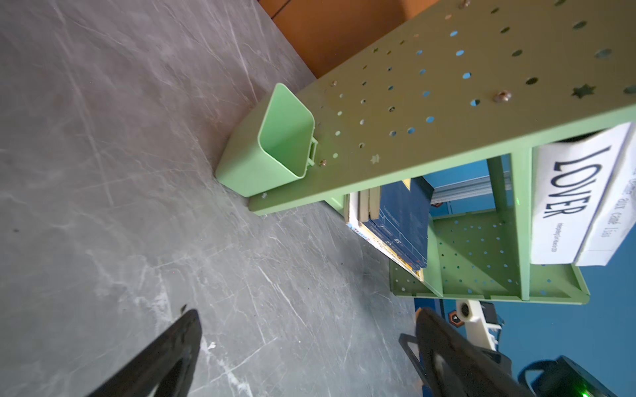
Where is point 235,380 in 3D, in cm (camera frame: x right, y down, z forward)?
(-8.2, 18.9, 24.1)

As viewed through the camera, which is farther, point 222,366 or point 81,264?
point 222,366

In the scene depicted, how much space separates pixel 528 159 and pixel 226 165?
0.825 feet

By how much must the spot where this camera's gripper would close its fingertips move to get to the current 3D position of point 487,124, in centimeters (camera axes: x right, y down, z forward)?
(11.5, -9.4, 5.0)

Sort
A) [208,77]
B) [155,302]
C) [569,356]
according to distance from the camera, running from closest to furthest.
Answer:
[155,302]
[208,77]
[569,356]

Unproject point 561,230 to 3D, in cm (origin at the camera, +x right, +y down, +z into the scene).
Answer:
(30.9, 4.1, 27.4)

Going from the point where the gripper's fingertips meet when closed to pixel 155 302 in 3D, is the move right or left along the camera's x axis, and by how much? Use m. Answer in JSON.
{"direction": "left", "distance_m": 0.140}

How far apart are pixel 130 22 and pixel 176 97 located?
0.08m

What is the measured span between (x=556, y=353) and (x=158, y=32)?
102.3 centimetres

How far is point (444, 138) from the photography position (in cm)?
16.1

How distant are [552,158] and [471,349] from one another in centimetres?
14.6

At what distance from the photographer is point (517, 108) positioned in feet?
0.45

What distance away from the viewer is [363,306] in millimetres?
479

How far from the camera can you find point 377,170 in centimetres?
19.0

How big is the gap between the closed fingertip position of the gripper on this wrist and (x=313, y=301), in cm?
28.8

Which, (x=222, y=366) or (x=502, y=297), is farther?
(x=502, y=297)

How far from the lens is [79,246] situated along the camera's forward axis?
17.1 centimetres

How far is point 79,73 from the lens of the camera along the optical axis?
0.630ft

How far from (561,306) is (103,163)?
38.73 inches

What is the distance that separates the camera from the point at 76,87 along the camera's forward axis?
0.19m

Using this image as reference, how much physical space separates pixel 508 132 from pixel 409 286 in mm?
540

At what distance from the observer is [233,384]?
9.42 inches

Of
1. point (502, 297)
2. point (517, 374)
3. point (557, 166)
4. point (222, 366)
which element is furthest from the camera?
point (517, 374)

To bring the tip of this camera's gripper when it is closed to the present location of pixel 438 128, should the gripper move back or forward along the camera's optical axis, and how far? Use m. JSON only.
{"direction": "forward", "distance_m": 0.072}

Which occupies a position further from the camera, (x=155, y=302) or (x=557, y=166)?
(x=155, y=302)

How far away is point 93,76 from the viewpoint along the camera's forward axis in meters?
0.20

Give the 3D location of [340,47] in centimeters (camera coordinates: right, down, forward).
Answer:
(6.4, -30.2, 48.7)
